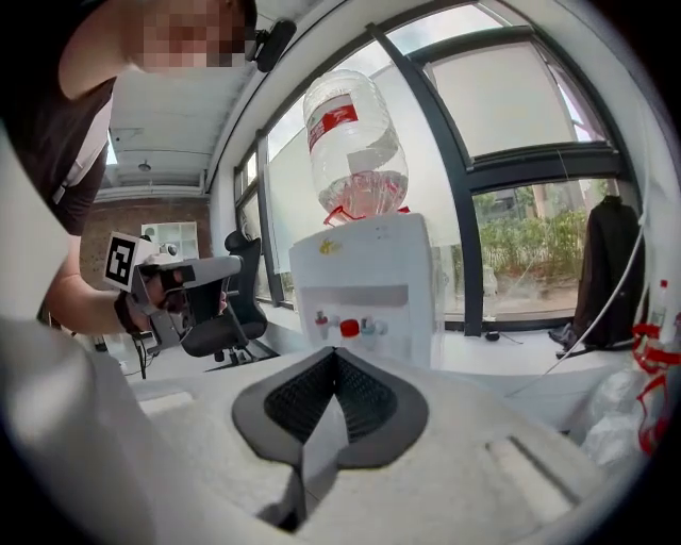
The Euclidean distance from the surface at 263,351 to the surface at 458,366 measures 56.5 in.
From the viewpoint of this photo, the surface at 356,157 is 11.0 in away.
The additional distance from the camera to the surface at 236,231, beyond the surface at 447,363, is 26.4 in.
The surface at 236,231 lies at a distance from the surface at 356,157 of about 46.7 in.
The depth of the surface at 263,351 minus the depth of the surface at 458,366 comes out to 33.7 in.
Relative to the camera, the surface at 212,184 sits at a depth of 92.2 in.
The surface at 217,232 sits 86.3 in from the camera.
